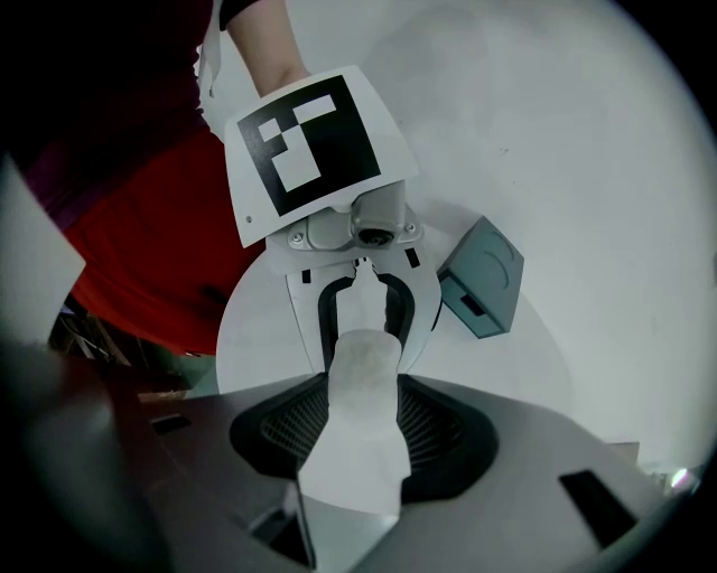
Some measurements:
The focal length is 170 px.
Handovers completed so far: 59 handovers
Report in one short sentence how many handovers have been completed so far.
So far, 59 handovers have been completed.

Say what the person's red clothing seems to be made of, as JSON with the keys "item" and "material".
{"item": "red clothing", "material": "fabric"}

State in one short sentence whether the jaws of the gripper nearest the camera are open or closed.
The jaws are open, with a gap between them.

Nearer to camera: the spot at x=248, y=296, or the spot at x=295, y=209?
the spot at x=295, y=209

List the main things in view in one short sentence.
In view are two gripper devices, a black-and-white square marker, a grey-blue box, a white surface and part of a person in red clothing.

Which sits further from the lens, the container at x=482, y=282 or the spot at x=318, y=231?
the container at x=482, y=282

